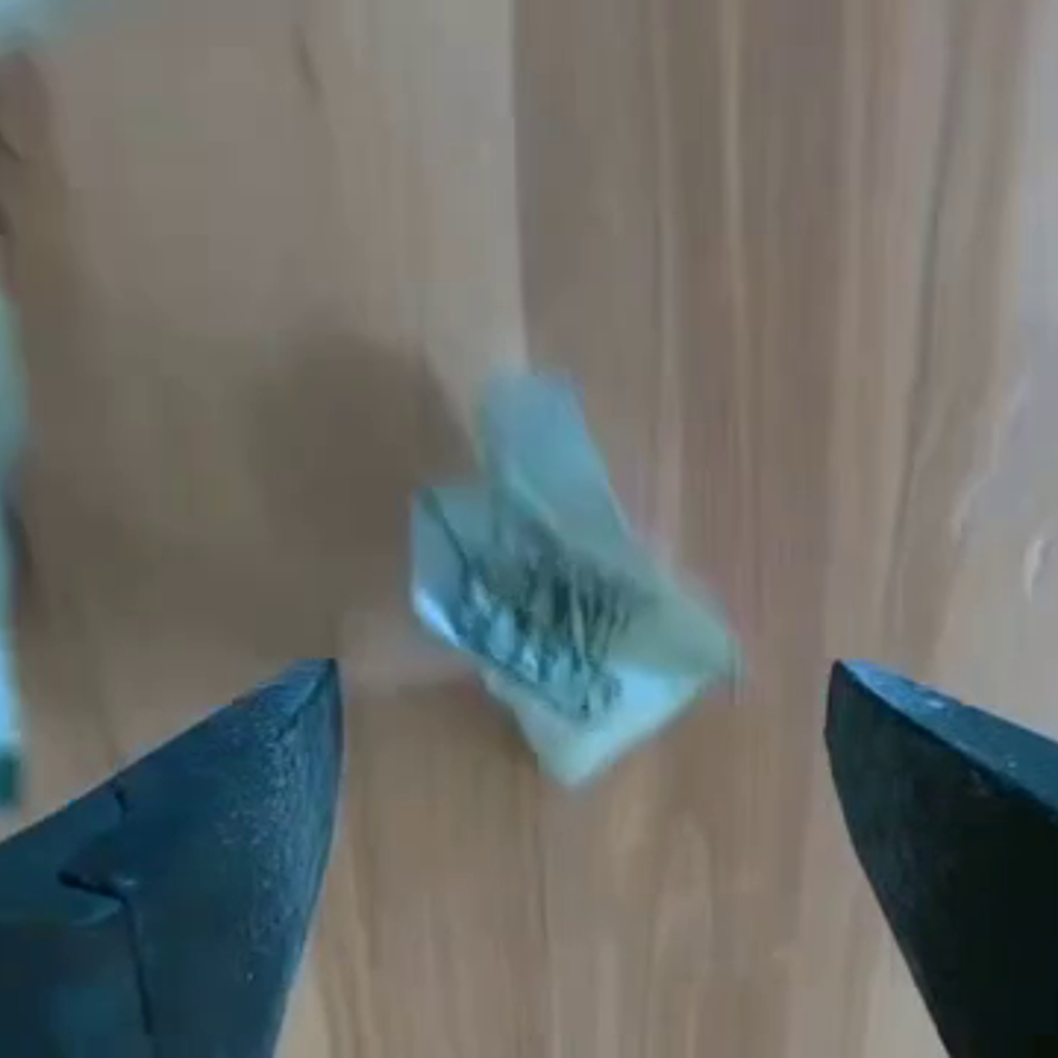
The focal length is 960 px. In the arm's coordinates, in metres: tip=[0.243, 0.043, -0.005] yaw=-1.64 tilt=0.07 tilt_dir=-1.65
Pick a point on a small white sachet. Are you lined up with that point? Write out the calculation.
Small white sachet: pixel (592, 636)
Going straight down, the gripper lands at: (597, 696)
Gap right in the picture: about -0.002 m
Gap up in the picture: about 0.009 m
Picture right, in the arm's axes = (cos(yaw), sin(yaw)) = (cos(-1.64), sin(-1.64)) = (-0.069, -0.998)
Picture up, in the arm's axes = (-sin(yaw), cos(yaw)) = (0.998, -0.069)
Move = gap right * picture right + gap up * picture up = -0.002 * (-0.069, -0.998) + 0.009 * (0.998, -0.069) = (0.009, 0.001) m
New position = tip + move = (0.243, 0.043) + (0.009, 0.001) = (0.252, 0.044) m
Distance to move = sqrt(0.009^2 + 0.001^2) = 0.009 m
Lined up (within 0.02 m)? 0.009 < 0.02, so yes
